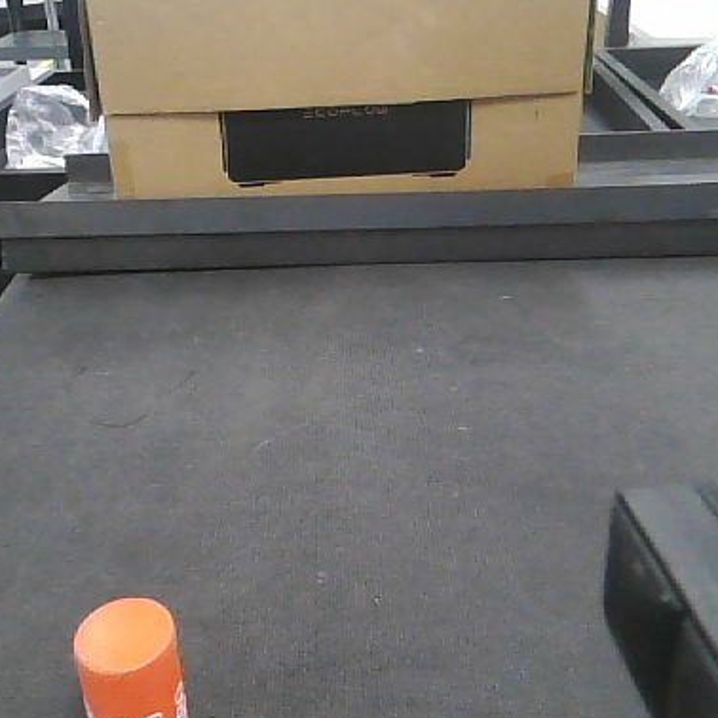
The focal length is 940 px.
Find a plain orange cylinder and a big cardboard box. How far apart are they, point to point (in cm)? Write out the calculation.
Plain orange cylinder: at (126, 646), depth: about 41.3 cm
Big cardboard box: at (375, 61), depth: about 85.8 cm
Difference in the image plane: about 38.7 cm
Depth difference = 85.8 - 41.3 = 44.5 cm
Distance = sqrt(difference in the image plane^2 + depth difference^2) = sqrt(38.7^2 + 44.5^2) = 59.0 cm
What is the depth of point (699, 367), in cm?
73.4
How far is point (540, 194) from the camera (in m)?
0.88
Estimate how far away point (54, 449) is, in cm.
68.1
